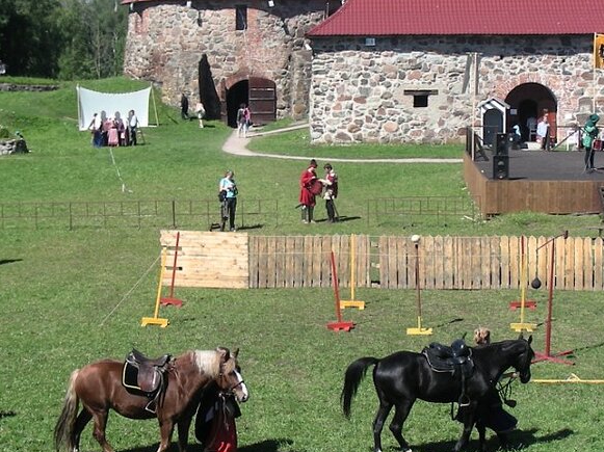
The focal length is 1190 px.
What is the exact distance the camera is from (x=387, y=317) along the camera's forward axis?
20224mm

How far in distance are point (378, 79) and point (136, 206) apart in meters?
13.5

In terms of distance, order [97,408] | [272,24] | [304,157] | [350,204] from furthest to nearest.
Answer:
1. [272,24]
2. [304,157]
3. [350,204]
4. [97,408]

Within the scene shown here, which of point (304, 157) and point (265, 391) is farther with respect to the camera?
point (304, 157)

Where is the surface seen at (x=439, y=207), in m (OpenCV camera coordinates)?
(3.48, -0.47, 29.97)

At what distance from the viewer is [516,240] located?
2270cm

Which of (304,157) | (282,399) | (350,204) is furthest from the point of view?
(304,157)

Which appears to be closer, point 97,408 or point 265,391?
point 97,408

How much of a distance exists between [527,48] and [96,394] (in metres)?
30.9

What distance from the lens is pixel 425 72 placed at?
135 ft

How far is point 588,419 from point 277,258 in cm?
885

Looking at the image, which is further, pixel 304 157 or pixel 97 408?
pixel 304 157

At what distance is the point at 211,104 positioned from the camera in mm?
51354

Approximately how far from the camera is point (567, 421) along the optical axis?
14.6 meters

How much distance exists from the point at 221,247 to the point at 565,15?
23.1 meters

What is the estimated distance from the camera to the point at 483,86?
4126 cm

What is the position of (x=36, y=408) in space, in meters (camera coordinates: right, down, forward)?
(-3.31, 2.28, 14.88)

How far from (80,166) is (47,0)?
38090 mm

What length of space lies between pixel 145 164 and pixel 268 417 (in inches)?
915

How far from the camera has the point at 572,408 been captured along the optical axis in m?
15.1

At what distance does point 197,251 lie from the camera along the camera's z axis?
22.2 meters

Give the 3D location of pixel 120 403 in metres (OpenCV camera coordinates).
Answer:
(-1.94, 1.90, 12.72)

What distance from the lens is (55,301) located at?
68.9 ft
